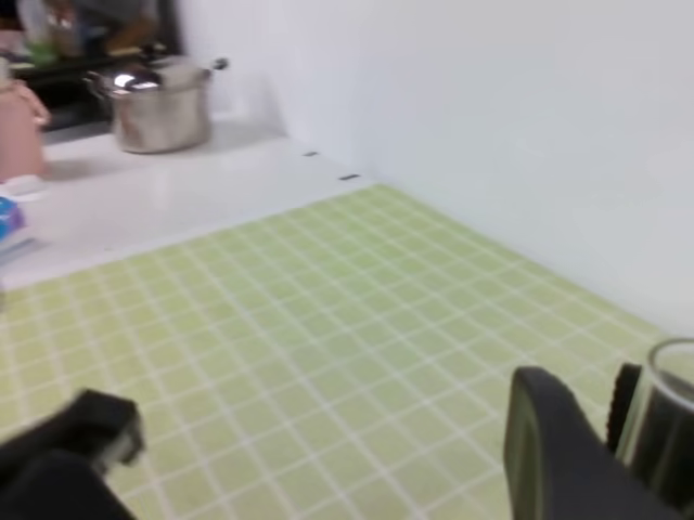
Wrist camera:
how far the point at (179,328) from the point at (101,184)
I need it in cm. Leave out the unit. 52.1
Is the point at (188,334) less than 30 cm from the camera? No.
Between the point at (179,328) and the point at (101,184), which is nearer the lens? point at (179,328)
If you measured from the camera, would the point at (158,77) or the point at (432,236) be closer? point at (432,236)
Need depth of the point at (93,159) from the camera. I need it in cm. Leave out the unit. 126.4
From the camera, how far is the point at (303,96)? I need it in cm. Leave out the unit. 122.3
